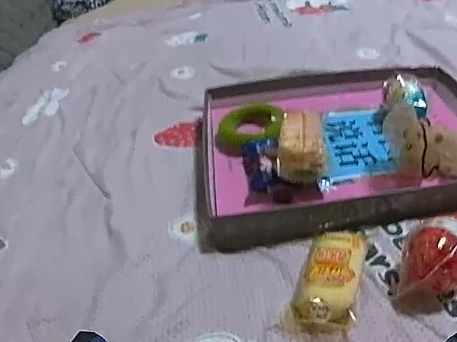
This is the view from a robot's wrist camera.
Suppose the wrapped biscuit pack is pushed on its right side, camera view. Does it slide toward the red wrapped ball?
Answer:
no
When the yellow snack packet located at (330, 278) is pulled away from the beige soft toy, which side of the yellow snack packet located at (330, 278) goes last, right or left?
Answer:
right
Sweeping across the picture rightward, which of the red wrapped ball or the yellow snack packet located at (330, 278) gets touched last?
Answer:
the red wrapped ball
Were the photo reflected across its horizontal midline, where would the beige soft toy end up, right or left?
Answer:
right
